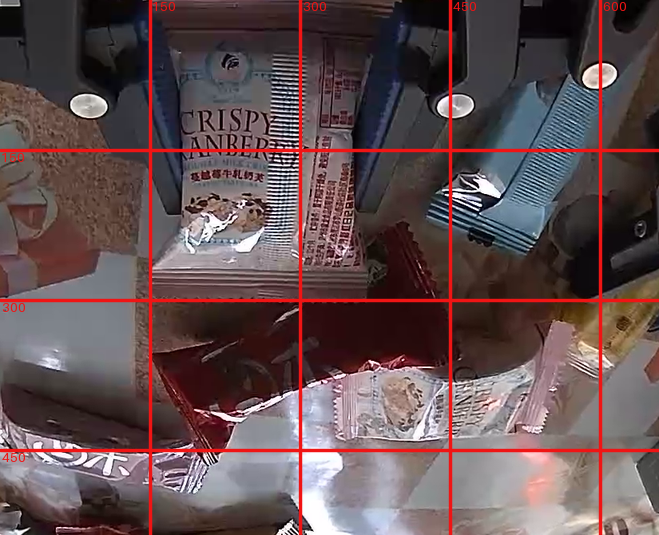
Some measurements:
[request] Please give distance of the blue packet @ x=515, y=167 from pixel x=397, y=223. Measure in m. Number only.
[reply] 0.037
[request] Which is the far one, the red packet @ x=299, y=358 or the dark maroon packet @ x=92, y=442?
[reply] dark maroon packet
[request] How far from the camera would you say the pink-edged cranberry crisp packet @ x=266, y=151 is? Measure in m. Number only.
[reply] 0.104
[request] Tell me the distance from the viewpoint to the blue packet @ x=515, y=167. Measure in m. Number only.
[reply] 0.120
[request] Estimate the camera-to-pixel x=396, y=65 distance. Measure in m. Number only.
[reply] 0.077
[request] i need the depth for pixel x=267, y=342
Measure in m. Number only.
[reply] 0.136
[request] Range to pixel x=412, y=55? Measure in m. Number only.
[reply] 0.076
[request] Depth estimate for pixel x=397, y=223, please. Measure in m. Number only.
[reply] 0.138
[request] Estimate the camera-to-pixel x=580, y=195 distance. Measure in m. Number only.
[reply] 0.141
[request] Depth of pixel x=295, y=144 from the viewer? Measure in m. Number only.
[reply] 0.104
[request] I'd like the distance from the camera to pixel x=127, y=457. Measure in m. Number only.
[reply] 0.162
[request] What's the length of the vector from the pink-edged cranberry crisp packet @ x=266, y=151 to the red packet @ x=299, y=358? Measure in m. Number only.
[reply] 0.058
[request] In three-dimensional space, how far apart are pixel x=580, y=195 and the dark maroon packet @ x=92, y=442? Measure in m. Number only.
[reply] 0.187
